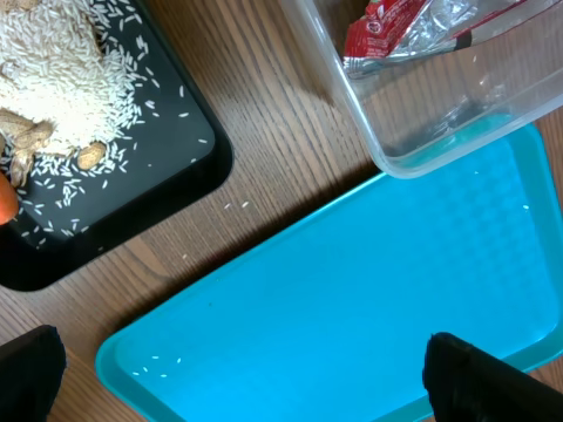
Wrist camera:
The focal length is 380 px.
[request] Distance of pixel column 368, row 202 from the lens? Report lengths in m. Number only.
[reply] 0.314
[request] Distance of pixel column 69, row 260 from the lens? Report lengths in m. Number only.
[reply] 0.268
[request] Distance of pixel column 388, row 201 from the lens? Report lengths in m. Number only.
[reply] 0.317
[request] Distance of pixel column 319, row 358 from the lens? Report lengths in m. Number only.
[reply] 0.385
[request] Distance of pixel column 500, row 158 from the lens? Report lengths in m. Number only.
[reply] 0.319
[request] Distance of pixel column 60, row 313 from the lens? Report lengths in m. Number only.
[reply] 0.308
